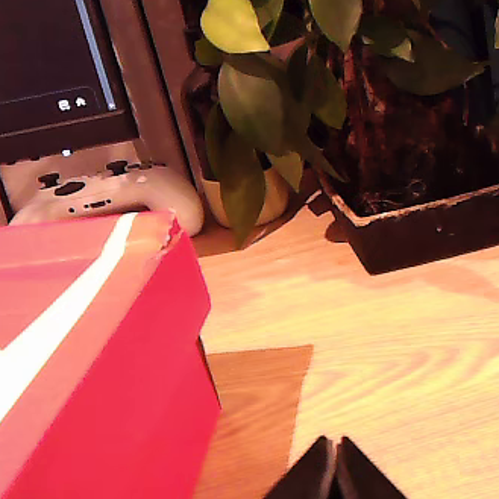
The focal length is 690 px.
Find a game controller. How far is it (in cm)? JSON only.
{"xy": [134, 187], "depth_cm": 54.3}
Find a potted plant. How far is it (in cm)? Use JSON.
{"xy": [338, 76], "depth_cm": 43.7}
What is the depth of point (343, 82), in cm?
45.0
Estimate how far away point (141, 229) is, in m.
0.29
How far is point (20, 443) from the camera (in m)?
0.19
